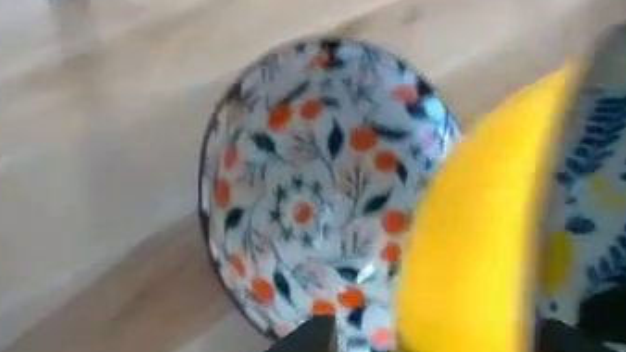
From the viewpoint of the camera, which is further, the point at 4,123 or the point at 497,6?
the point at 497,6

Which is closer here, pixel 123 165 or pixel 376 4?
pixel 123 165

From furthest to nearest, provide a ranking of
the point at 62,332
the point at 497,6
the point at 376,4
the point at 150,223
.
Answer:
the point at 497,6 → the point at 376,4 → the point at 150,223 → the point at 62,332

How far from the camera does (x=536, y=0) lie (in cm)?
37.1

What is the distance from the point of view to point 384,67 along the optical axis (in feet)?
0.789

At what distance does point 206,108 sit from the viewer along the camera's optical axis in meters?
0.261

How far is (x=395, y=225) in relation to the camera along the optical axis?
0.882 feet

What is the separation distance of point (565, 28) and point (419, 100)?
0.191m

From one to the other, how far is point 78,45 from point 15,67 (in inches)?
0.91

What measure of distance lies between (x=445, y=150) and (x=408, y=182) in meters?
0.024

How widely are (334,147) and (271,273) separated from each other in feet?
0.205

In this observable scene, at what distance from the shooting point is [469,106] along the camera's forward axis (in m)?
0.332

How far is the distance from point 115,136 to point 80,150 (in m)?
0.014

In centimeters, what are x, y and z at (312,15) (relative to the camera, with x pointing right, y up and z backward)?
(0.1, 7.4, -29.2)

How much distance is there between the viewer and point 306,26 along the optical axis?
0.950 ft

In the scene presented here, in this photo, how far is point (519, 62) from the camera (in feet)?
1.168

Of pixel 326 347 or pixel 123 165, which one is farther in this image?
pixel 123 165

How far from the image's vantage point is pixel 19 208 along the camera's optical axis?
8.80 inches

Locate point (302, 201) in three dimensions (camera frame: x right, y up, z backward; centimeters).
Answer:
(-0.4, -1.1, -26.6)

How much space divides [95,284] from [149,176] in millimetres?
46

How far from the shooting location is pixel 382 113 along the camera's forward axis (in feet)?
0.839

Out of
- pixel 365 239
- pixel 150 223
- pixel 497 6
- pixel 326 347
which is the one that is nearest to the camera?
pixel 326 347

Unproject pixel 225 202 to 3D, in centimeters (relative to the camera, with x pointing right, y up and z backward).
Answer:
(-3.3, -1.1, -23.7)
